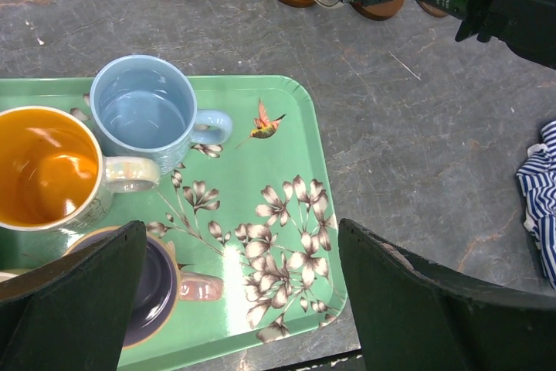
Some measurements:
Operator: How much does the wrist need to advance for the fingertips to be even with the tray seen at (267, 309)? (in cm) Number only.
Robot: 5.3
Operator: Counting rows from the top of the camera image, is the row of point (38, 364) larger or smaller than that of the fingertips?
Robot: Larger
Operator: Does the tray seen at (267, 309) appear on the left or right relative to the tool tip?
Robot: right
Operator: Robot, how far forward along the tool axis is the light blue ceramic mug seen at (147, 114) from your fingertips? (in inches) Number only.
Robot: 8.6
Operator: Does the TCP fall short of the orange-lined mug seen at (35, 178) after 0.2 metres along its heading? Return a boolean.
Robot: False
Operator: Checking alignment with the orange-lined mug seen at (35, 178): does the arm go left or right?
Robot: left
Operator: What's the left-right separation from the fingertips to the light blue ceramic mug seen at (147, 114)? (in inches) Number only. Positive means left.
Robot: 4.1
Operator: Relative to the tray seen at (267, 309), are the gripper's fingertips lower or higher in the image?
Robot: Higher
